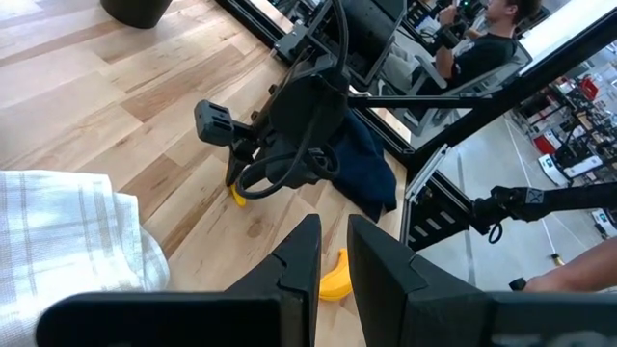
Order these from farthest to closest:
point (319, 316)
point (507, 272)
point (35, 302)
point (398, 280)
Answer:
point (507, 272), point (319, 316), point (35, 302), point (398, 280)

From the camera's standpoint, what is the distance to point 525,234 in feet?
12.337

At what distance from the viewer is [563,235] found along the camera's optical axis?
4218 mm

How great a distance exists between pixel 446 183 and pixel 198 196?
2.174 feet

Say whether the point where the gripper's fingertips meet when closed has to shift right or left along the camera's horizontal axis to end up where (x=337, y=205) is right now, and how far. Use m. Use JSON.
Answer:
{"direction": "right", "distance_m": 0.038}

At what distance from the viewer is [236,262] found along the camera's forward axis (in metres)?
0.379

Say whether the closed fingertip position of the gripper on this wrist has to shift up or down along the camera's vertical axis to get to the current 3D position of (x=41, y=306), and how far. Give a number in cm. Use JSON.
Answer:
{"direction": "down", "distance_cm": 8.0}

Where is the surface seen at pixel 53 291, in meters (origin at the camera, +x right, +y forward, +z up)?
(-0.203, 0.244, -0.091)

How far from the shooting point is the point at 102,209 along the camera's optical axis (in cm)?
29.1

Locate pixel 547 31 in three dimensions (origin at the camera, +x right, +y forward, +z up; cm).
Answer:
(255.8, 333.7, 156.7)

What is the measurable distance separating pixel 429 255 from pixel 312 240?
8.070 feet

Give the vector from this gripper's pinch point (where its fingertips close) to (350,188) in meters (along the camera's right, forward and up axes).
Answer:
(0.063, 0.461, -0.003)

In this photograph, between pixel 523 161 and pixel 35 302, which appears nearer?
pixel 35 302

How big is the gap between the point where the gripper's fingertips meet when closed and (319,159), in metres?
0.239

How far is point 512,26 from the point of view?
1.740 meters

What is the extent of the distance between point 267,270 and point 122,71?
0.469 meters

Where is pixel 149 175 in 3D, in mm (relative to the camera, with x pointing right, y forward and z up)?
(-192, 372, 1)

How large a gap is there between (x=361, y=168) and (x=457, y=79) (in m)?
1.510

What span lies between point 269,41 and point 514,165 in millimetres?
4976

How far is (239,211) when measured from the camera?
42.0cm

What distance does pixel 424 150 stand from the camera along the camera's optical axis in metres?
0.735

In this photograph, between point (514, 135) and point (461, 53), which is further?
point (514, 135)

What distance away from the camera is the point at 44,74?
0.360 metres

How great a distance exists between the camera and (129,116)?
15.66 inches

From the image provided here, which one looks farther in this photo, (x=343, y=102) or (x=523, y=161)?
(x=523, y=161)

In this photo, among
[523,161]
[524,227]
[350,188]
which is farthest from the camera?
[523,161]

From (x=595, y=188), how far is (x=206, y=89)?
2.386ft
